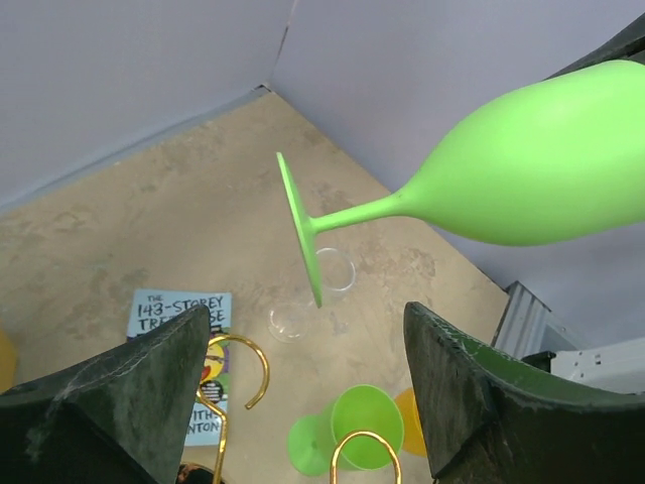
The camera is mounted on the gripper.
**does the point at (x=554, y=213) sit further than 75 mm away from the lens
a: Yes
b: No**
a

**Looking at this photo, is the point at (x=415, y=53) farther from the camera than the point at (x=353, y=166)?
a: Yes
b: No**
b

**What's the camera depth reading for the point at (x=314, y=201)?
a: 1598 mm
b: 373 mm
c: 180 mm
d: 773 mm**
d

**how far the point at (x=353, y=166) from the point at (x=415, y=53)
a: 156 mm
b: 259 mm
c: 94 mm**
b

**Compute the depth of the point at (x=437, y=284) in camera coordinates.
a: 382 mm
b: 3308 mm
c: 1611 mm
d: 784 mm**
d

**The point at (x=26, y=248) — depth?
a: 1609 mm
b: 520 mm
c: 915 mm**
b

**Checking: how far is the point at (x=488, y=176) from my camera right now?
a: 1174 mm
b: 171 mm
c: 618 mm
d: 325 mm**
b

